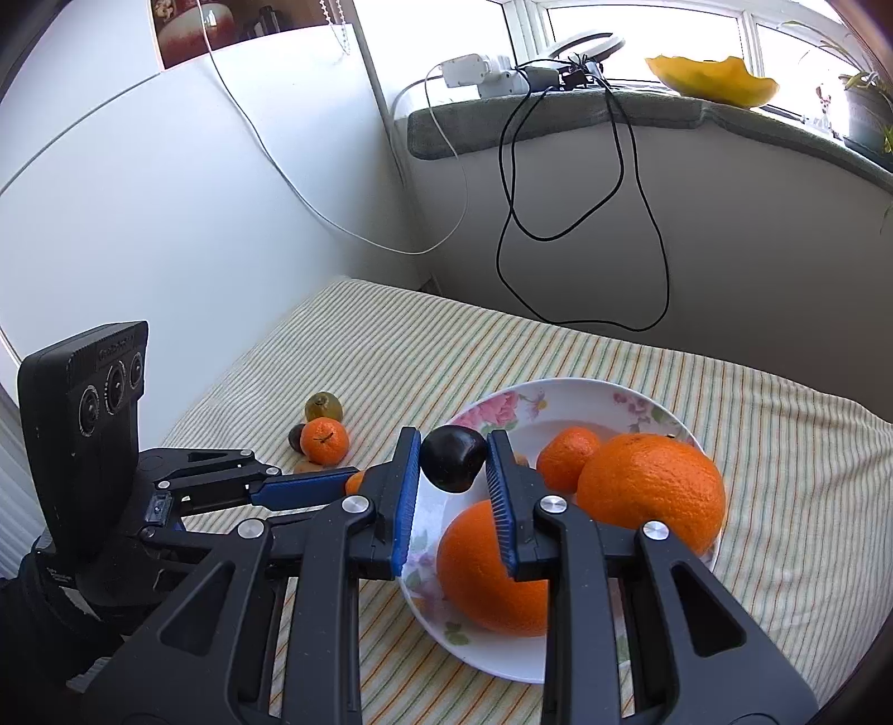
grip width for the dark plum (centimetres): 2.2
camera range to the dark plum (centimetres): 10.9
